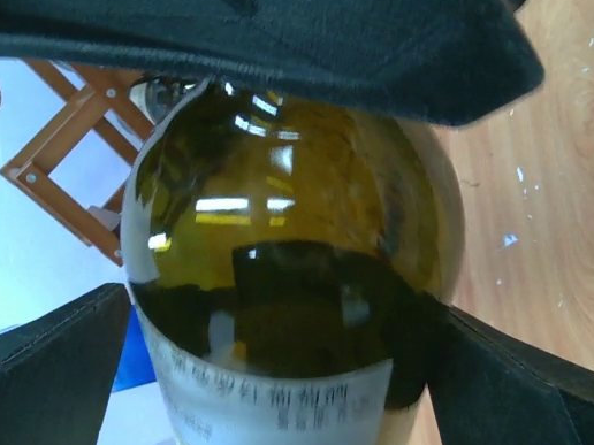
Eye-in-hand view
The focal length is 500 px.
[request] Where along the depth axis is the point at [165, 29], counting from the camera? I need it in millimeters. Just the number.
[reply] 61
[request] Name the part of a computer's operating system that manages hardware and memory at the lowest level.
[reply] the kernel
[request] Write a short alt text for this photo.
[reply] A shiny, dark olive-coloured glass bottle is seen up close between black gripper fingers, with a wooden surface behind it.
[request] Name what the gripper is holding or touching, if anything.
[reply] a glass bottle
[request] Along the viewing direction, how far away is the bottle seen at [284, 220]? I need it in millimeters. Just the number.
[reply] 82
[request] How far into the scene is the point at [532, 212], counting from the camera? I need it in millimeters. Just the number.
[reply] 306
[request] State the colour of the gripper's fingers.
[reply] The gripper's fingers are black.
